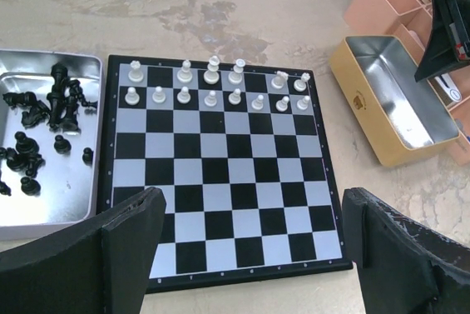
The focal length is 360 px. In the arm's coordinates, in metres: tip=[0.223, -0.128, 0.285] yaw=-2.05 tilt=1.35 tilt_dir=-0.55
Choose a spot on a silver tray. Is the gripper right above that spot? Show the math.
Silver tray: pixel (12, 212)
Where the gripper would land: (194, 278)
Offset right in the picture ≈ -0.184 m
Offset up in the picture ≈ 0.054 m
Picture right, in the arm's axes = (cos(yaw), sin(yaw)) = (cos(-2.05), sin(-2.05)) = (-0.461, -0.887)
Picture up, in the arm's axes = (-sin(yaw), cos(yaw)) = (0.887, -0.461)
Move = offset right * picture right + offset up * picture up = -0.184 * (-0.461, -0.887) + 0.054 * (0.887, -0.461) = (0.133, 0.138) m
New position = tip + move = (0.223, -0.128) + (0.133, 0.138) = (0.356, 0.010) m
Distance to move = sqrt(0.133^2 + 0.138^2) = 0.192 m
Lined up (within 0.02 m)? 0.192 >= 0.02, so no
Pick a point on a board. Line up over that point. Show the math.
Board: pixel (235, 160)
Where the gripper would land: (194, 278)
Offset right in the picture ≈ 0.035 m
Offset up in the picture ≈ 0.134 m
Picture right, in the arm's axes = (cos(yaw), sin(yaw)) = (cos(-2.05), sin(-2.05)) = (-0.461, -0.887)
Picture up, in the arm's axes = (-sin(yaw), cos(yaw)) = (0.887, -0.461)
Move = offset right * picture right + offset up * picture up = 0.035 * (-0.461, -0.887) + 0.134 * (0.887, -0.461) = (0.103, -0.093) m
New position = tip + move = (0.223, -0.128) + (0.103, -0.093) = (0.326, -0.221) m
Distance to move = sqrt(0.103^2 + (-0.093)^2) = 0.139 m
Lined up already (within 0.02 m)? 0.139 >= 0.02, so no
